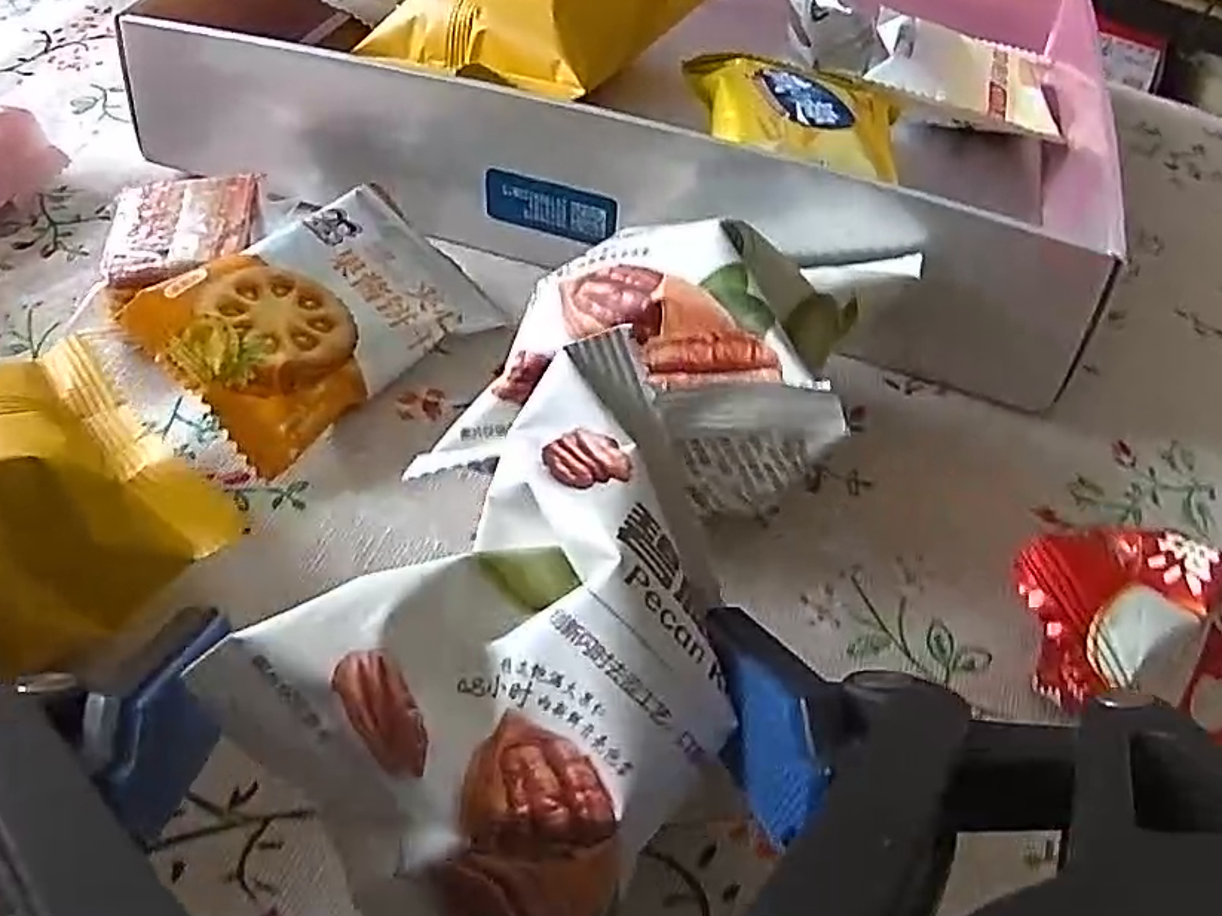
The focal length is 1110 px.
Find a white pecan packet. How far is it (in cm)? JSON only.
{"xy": [490, 722], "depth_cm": 11.7}
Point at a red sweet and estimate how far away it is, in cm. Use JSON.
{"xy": [1135, 607], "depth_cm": 14.7}
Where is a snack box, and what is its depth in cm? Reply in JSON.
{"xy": [244, 77], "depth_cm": 26.6}
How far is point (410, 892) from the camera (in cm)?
11.5
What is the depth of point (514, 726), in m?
0.116
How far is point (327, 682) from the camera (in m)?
0.116
